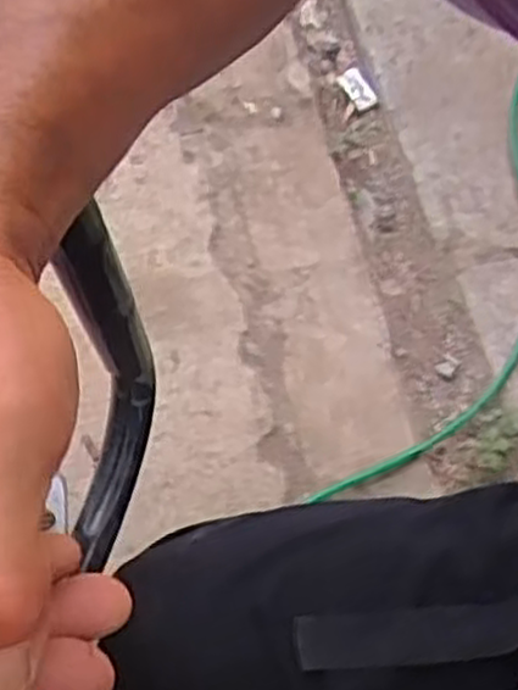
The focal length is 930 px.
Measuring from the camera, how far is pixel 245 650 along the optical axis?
23.22 inches

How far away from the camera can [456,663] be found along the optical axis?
1.748ft

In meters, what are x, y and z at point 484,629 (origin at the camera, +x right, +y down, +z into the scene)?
(0.129, 0.164, 0.534)

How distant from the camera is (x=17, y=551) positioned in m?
0.165

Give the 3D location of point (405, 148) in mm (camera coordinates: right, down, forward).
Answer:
(163, -219, 1058)

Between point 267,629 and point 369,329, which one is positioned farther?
point 369,329

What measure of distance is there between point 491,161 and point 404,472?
1.274ft

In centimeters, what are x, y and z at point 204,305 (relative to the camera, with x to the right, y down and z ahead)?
(-5.6, -4.0, 95.6)

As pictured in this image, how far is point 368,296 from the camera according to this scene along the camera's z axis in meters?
0.994

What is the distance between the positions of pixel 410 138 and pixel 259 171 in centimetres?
17.4

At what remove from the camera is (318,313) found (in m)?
0.970

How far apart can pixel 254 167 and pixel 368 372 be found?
0.985 feet

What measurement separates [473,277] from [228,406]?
30.0 cm

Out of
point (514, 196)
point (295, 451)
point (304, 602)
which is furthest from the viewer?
point (514, 196)

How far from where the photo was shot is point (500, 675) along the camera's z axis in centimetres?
52.5

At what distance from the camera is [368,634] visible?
0.553 metres

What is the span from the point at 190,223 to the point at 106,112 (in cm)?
76.0

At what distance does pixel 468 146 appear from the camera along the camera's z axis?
1073 mm

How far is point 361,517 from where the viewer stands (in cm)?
60.7

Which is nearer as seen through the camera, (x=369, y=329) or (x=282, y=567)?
(x=282, y=567)

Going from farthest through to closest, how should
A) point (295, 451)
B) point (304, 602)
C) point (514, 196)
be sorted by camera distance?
point (514, 196), point (295, 451), point (304, 602)

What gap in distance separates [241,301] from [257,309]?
0.059ft

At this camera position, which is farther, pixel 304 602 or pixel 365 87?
pixel 365 87
